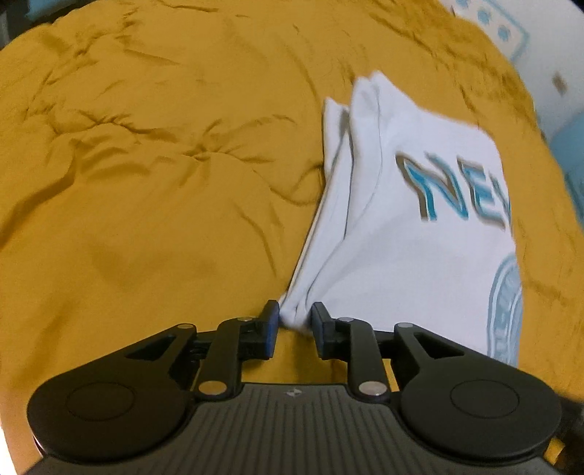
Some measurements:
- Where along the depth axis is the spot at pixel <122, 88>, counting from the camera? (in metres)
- About 0.194 m.
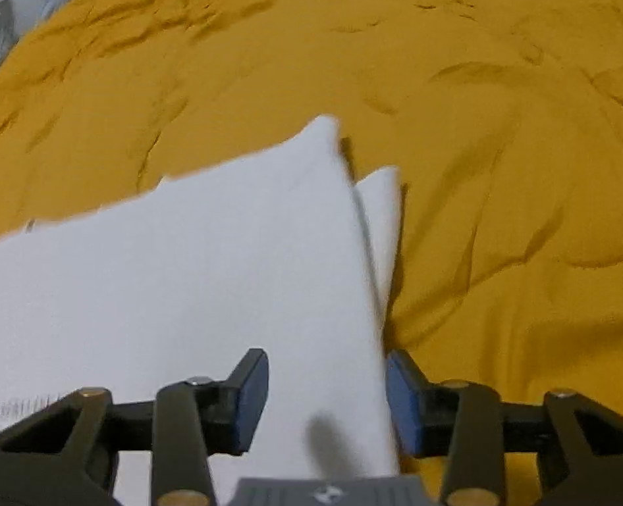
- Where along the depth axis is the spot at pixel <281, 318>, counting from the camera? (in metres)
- About 0.232 m.
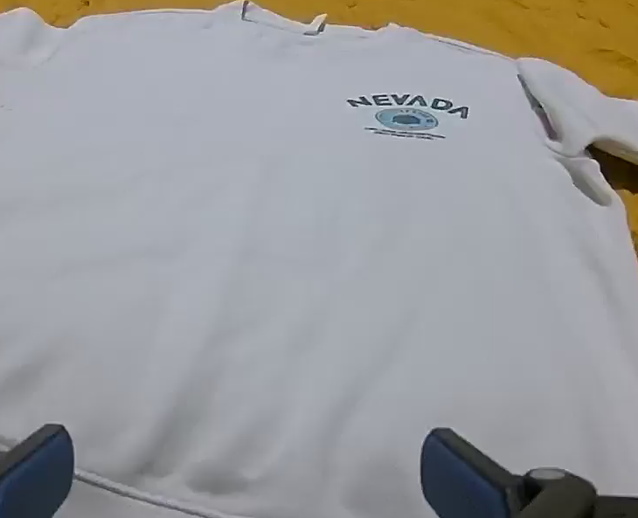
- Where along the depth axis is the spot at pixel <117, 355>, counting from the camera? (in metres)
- About 0.241 m.
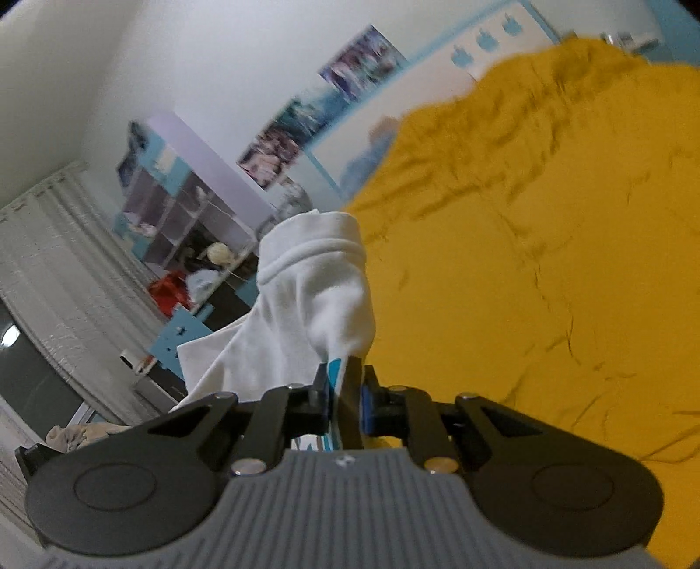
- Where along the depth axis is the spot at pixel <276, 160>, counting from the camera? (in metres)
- About 1.971 m.
